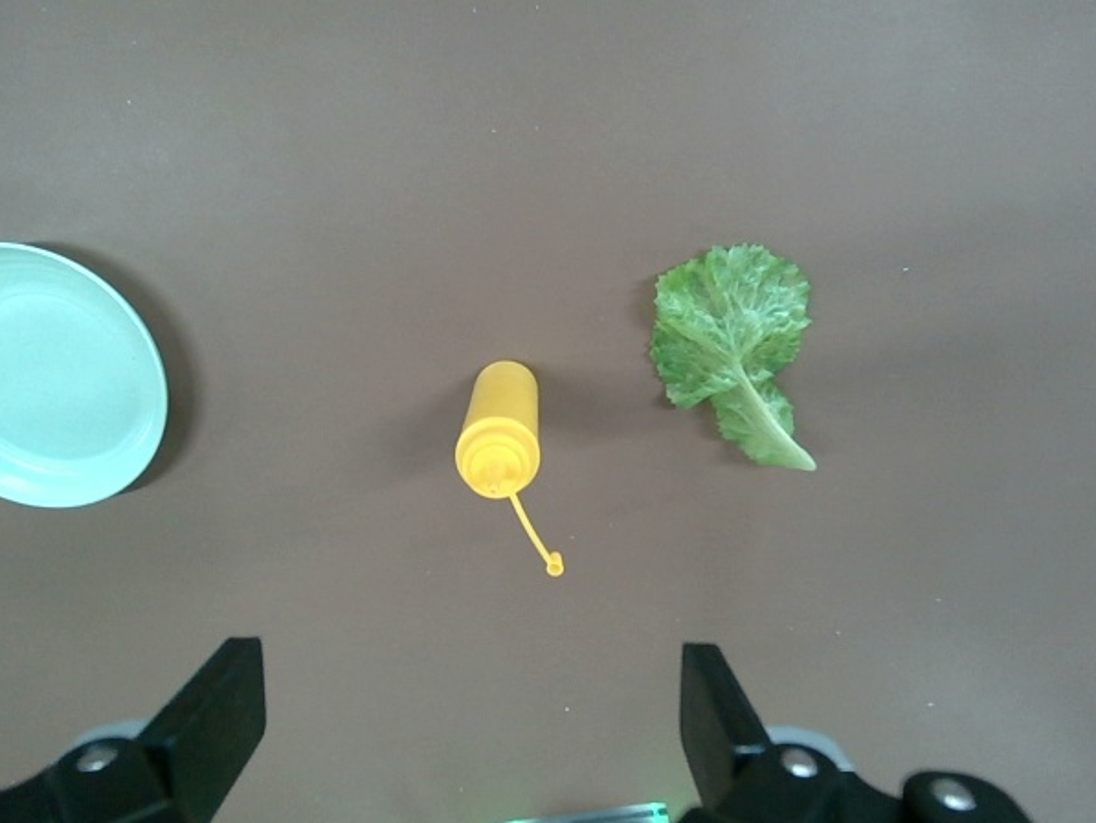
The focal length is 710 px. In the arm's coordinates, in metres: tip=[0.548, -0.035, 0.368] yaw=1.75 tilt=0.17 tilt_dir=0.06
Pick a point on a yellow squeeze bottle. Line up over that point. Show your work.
Yellow squeeze bottle: at (498, 452)
Going straight down, the gripper lands at: (516, 339)
Gap right in the picture ≈ -0.007 m
Gap up in the picture ≈ -0.032 m
Picture right, in the arm's axes = (cos(yaw), sin(yaw)) = (cos(1.75), sin(1.75)) = (-0.178, 0.984)
Picture up, in the arm's axes = (-sin(yaw), cos(yaw)) = (-0.984, -0.178)
Move = gap right × picture right + gap up × picture up = -0.007 × (-0.178, 0.984) + (-0.032) × (-0.984, -0.178) = (0.033, -0.001) m
Target = tip + move = (0.548, -0.035) + (0.033, -0.001) = (0.581, -0.036) m
Length of the move = √(0.033² + (-0.001)²) = 0.033 m
Lined up already (within 0.02 m)? 0.033 ≥ 0.02, so no
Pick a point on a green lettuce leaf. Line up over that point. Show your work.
Green lettuce leaf: at (731, 305)
Going straight down, the gripper lands at: (516, 339)
Gap right in the picture ≈ 0.150 m
Gap up in the picture ≈ 0.026 m
Picture right, in the arm's axes = (cos(yaw), sin(yaw)) = (cos(1.75), sin(1.75)) = (-0.178, 0.984)
Picture up, in the arm's axes = (-sin(yaw), cos(yaw)) = (-0.984, -0.178)
Move = gap right × picture right + gap up × picture up = 0.150 × (-0.178, 0.984) + 0.026 × (-0.984, -0.178) = (-0.052, 0.143) m
Target = tip + move = (0.548, -0.035) + (-0.052, 0.143) = (0.496, 0.108) m
Length of the move = √((-0.052)² + 0.143²) = 0.152 m
Lined up already (within 0.02 m)? 0.152 ≥ 0.02, so no
